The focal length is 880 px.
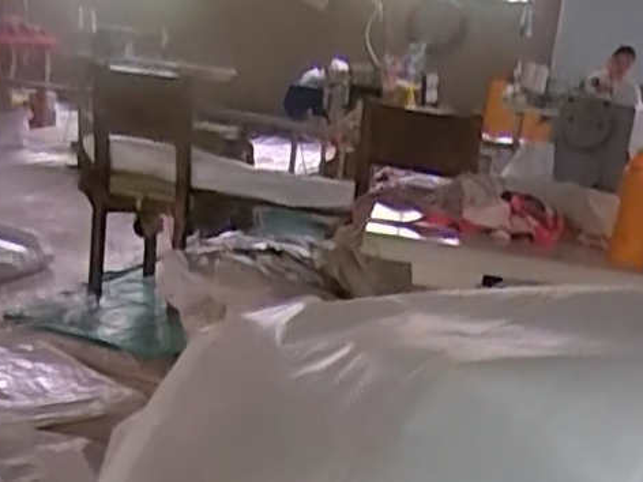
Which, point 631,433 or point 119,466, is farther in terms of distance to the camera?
point 119,466

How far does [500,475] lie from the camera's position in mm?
359

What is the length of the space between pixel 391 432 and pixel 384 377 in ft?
0.14

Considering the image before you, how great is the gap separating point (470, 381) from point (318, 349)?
11.9 cm

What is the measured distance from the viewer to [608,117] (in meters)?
2.12

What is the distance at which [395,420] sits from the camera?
1.304 feet

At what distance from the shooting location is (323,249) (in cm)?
239.2

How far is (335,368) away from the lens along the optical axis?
0.46m

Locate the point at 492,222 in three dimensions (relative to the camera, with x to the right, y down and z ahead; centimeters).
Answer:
(28.6, -3.1, 148.2)

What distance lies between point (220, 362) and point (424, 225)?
0.94 meters

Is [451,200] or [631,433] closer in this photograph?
[631,433]

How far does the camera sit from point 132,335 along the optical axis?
2.78 metres

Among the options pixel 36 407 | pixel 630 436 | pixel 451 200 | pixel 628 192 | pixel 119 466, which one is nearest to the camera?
pixel 630 436

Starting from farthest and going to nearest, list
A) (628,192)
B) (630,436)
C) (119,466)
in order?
(628,192) → (119,466) → (630,436)

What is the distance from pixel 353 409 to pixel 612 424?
11.7 centimetres

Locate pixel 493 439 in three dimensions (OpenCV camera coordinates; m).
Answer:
(0.073, 0.084, 0.373)

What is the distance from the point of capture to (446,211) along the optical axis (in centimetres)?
156.5

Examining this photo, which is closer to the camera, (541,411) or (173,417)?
(541,411)

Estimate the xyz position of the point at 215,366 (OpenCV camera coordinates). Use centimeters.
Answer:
(-6.9, 8.2, 56.9)

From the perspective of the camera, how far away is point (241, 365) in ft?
1.80

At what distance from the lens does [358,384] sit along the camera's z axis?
17.19 inches

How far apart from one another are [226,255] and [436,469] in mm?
1823

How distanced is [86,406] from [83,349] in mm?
509
